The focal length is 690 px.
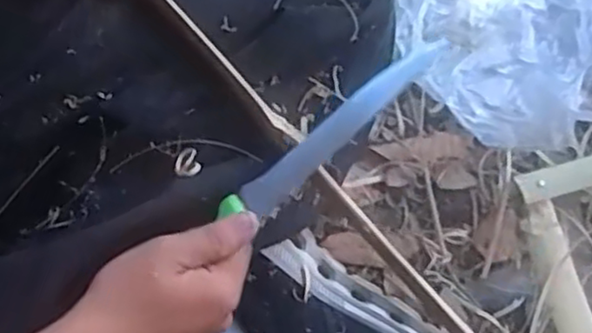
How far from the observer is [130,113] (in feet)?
1.36

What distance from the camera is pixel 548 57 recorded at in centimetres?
58.4

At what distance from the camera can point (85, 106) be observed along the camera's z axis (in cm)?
42.8

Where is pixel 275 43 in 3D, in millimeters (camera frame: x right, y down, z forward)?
(-13, -73, 419)

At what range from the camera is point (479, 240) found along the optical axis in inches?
22.96

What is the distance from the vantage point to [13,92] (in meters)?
0.42

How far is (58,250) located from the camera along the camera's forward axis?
0.38 meters

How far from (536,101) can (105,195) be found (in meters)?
0.32

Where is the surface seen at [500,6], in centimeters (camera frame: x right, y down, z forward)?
(16.4, -12.9, 59.1)

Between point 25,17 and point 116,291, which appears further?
point 25,17

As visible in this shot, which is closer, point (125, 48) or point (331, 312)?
point (125, 48)

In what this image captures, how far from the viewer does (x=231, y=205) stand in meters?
0.40

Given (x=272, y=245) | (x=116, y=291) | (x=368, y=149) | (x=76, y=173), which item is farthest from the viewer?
(x=368, y=149)

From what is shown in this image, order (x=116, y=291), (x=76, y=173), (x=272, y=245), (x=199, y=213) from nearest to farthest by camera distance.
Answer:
(x=116, y=291)
(x=199, y=213)
(x=76, y=173)
(x=272, y=245)

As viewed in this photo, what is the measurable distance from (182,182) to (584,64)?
33.4 centimetres

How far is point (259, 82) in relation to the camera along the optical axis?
1.391 ft

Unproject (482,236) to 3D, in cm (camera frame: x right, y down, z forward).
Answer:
(15.1, 5.8, 58.4)

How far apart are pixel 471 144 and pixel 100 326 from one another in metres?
0.38

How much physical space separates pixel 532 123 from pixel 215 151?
0.24 metres

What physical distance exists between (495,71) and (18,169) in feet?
1.22

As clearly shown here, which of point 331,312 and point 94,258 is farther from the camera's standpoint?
point 331,312

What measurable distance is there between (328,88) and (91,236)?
0.550ft

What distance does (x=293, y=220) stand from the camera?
0.48m
